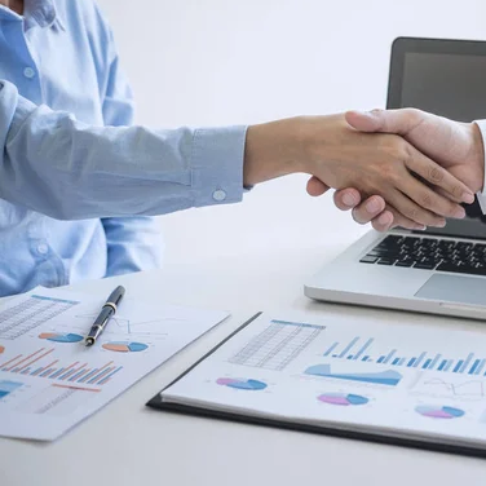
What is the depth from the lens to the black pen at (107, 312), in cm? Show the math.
Edge pixels: (122, 286), (86, 346)
Actual span across the view: about 8.0 cm
Apparent span = sqrt((122 - 86)^2 + (346 - 286)^2) = 70 px
Focal length: about 980 px
Distance from the camera = focal length * actual span / apparent span = 980 * 8.0 / 70 = 112.0 cm
